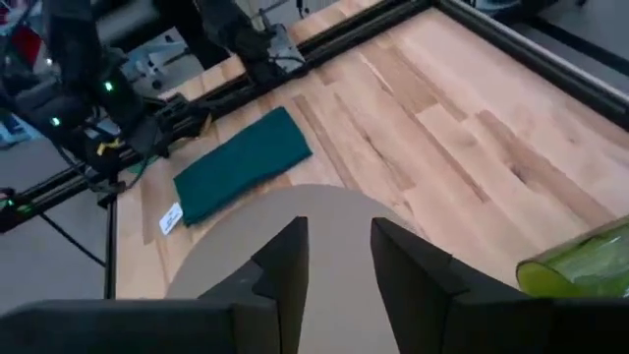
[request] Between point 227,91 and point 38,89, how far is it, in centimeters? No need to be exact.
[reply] 32 centimeters
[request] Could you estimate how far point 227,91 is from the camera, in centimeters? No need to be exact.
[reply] 68 centimeters
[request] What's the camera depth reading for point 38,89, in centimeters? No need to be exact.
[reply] 43 centimeters
